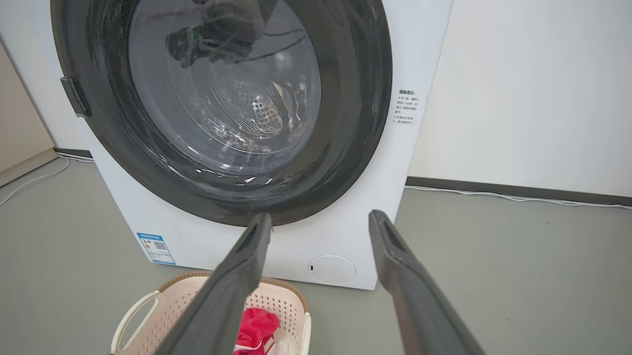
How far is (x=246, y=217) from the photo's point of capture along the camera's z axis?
448 mm

